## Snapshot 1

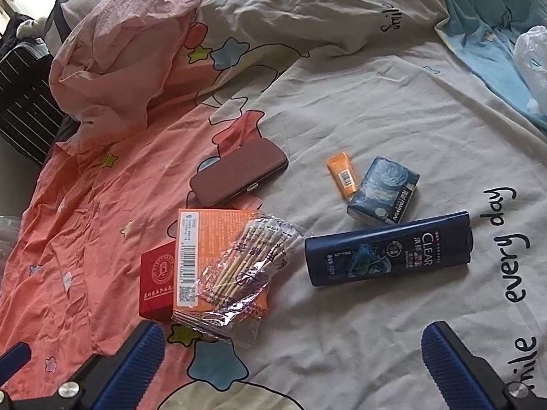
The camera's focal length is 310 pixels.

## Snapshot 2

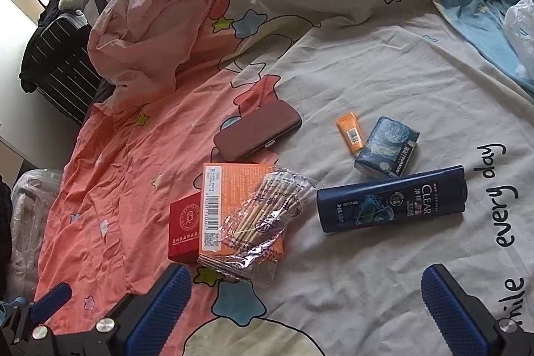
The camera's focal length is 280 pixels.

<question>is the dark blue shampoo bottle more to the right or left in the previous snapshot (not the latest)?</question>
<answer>right</answer>
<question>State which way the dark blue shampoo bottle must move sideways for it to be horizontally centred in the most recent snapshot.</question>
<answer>left</answer>
